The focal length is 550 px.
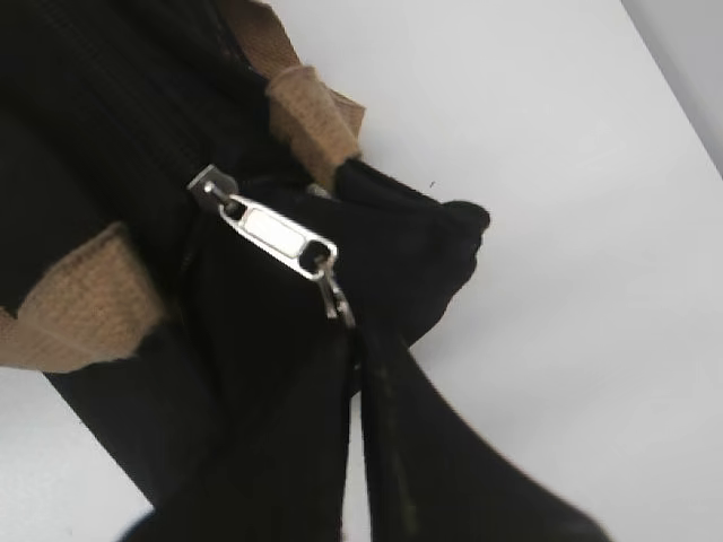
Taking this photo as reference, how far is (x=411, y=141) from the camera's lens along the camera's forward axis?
0.32 metres

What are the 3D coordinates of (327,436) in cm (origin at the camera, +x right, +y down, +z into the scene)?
(-0.5, 2.5, 7.6)

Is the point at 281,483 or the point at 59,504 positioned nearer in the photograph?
the point at 281,483

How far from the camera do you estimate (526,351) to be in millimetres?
301

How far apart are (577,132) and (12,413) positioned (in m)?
0.34

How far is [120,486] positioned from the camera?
272 millimetres

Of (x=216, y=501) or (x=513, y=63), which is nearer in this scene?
(x=216, y=501)

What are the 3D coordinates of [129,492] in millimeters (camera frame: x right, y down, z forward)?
(-114, 118, 271)

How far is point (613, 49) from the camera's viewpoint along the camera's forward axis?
0.34m

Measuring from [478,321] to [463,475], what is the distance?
0.24 metres

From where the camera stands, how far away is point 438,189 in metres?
0.31

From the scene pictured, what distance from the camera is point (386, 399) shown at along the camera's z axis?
0.09 metres

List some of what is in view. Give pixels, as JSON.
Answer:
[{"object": "slider", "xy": [277, 239]}]

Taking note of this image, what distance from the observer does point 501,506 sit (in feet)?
0.20

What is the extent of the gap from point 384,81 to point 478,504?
0.944 feet

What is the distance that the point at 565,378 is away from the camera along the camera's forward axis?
11.82 inches

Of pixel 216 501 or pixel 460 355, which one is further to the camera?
pixel 460 355

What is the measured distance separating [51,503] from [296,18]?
0.929 ft
